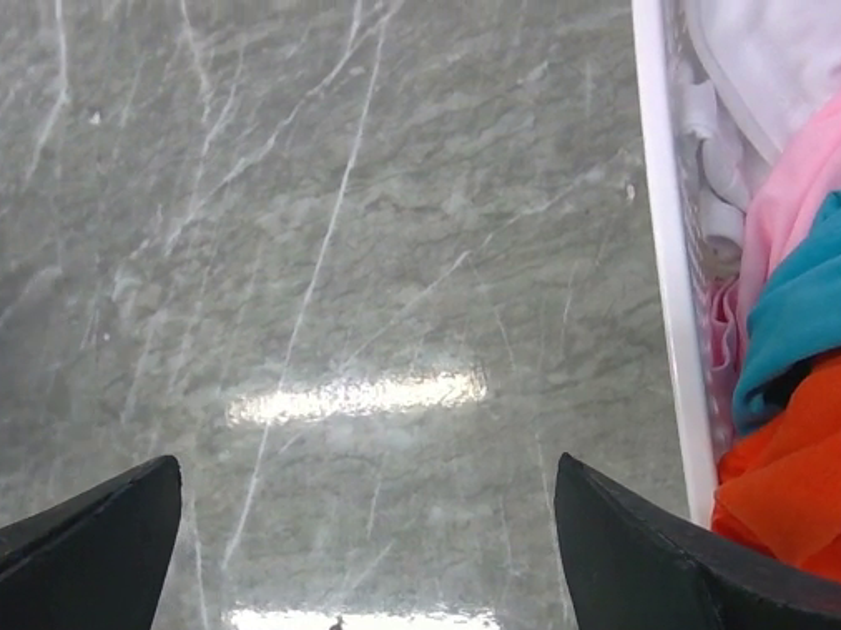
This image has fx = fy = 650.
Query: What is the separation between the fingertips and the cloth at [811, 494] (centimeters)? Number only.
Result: 11.1
